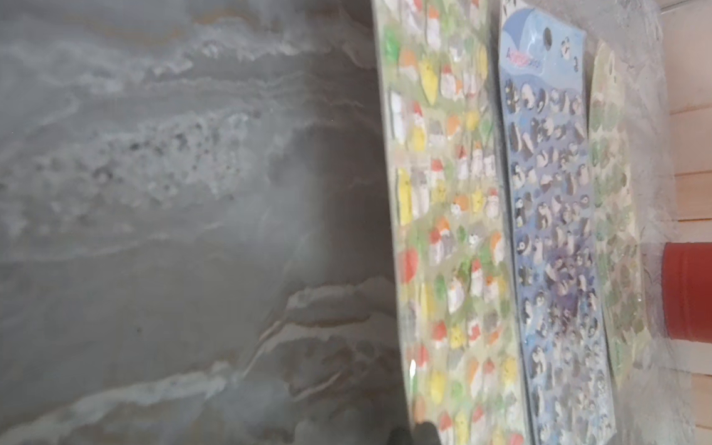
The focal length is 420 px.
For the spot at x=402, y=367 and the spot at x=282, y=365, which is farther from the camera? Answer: The spot at x=402, y=367 is further away.
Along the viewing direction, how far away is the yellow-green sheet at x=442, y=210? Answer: 0.128m.
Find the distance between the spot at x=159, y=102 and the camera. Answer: It's about 0.081m away.
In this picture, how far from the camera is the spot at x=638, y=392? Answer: Its depth is about 0.281m.
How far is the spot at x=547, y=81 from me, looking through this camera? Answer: About 0.182m from the camera.
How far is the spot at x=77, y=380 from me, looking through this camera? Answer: It's 0.073m away.
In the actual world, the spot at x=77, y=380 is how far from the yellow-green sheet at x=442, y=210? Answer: Looks like 0.092m.
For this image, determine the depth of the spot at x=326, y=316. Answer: Roughly 0.104m.
